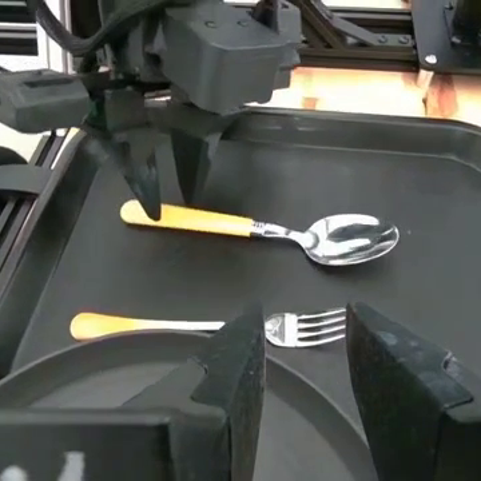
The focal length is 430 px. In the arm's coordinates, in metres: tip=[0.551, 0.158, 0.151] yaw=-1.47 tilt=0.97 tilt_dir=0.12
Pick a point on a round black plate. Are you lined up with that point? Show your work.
Round black plate: pixel (313, 448)
Where the gripper would land if it went straight down: (296, 435)
Gap right in the picture ≈ 0.009 m
Gap up in the picture ≈ -0.006 m
Picture right, in the arm's axes = (cos(yaw), sin(yaw)) = (cos(-1.47), sin(-1.47)) = (0.101, -0.995)
Picture up, in the arm's axes = (-sin(yaw), cos(yaw)) = (0.995, 0.101)
Move = gap right × picture right + gap up × picture up = 0.009 × (0.101, -0.995) + (-0.006) × (0.995, 0.101) = (-0.005, -0.010) m
Target = tip + move = (0.551, 0.158) + (-0.005, -0.010) = (0.546, 0.148) m
Length of the move = √((-0.005)² + (-0.010)²) = 0.011 m
Lined up (within 0.02 m)? 0.011 < 0.02, so yes
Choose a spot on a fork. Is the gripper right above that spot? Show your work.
Fork: pixel (313, 329)
Where the gripper would land if it went straight down: (296, 435)
Gap right in the picture ≈ 0.012 m
Gap up in the picture ≈ 0.061 m
Picture right, in the arm's axes = (cos(yaw), sin(yaw)) = (cos(-1.47), sin(-1.47)) = (0.101, -0.995)
Picture up, in the arm's axes = (-sin(yaw), cos(yaw)) = (0.995, 0.101)
Move = gap right × picture right + gap up × picture up = 0.012 × (0.101, -0.995) + 0.061 × (0.995, 0.101) = (0.062, -0.006) m
Target = tip + move = (0.551, 0.158) + (0.062, -0.006) = (0.613, 0.152) m
Length of the move = √(0.062² + (-0.006)²) = 0.062 m
Lined up (within 0.02 m)? 0.062 ≥ 0.02, so no
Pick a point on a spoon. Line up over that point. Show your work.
Spoon: pixel (345, 239)
Where the gripper would land if it went straight down: (296, 435)
Gap right in the picture ≈ 0.036 m
Gap up in the picture ≈ 0.122 m
Picture right, in the arm's axes = (cos(yaw), sin(yaw)) = (cos(-1.47), sin(-1.47)) = (0.101, -0.995)
Picture up, in the arm's axes = (-sin(yaw), cos(yaw)) = (0.995, 0.101)
Move = gap right × picture right + gap up × picture up = 0.036 × (0.101, -0.995) + 0.122 × (0.995, 0.101) = (0.125, -0.023) m
Target = tip + move = (0.551, 0.158) + (0.125, -0.023) = (0.676, 0.135) m
Length of the move = √(0.125² + (-0.023)²) = 0.127 m
Lined up already (within 0.02 m)? 0.127 ≥ 0.02, so no
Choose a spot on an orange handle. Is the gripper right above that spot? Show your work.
Orange handle: pixel (182, 218)
Where the gripper would land if it went straight down: (296, 435)
Gap right in the picture ≈ -0.076 m
Gap up in the picture ≈ 0.141 m
Picture right, in the arm's axes = (cos(yaw), sin(yaw)) = (cos(-1.47), sin(-1.47)) = (0.101, -0.995)
Picture up, in the arm's axes = (-sin(yaw), cos(yaw)) = (0.995, 0.101)
Move = gap right × picture right + gap up × picture up = -0.076 × (0.101, -0.995) + 0.141 × (0.995, 0.101) = (0.133, 0.090) m
Target = tip + move = (0.551, 0.158) + (0.133, 0.090) = (0.684, 0.248) m
Length of the move = √(0.133² + 0.090²) = 0.161 m
Lined up (within 0.02 m)? 0.161 ≥ 0.02, so no
